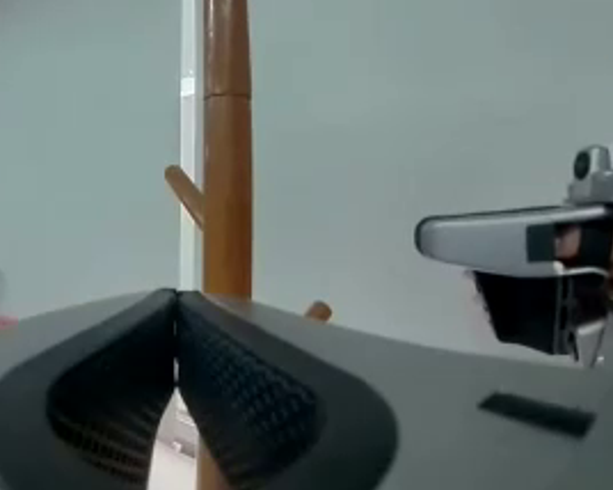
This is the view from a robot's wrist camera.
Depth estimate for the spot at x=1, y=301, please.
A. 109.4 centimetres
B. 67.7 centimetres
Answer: A
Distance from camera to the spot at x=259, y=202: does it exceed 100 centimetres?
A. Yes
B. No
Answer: B
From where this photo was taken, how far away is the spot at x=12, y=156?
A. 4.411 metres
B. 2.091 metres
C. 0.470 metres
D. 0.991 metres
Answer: D
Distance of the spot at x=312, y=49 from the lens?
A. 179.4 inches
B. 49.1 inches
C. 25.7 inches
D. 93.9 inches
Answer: C
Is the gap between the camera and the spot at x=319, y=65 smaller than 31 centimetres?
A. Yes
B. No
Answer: B
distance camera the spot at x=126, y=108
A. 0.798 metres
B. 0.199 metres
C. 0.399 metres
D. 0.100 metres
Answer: A
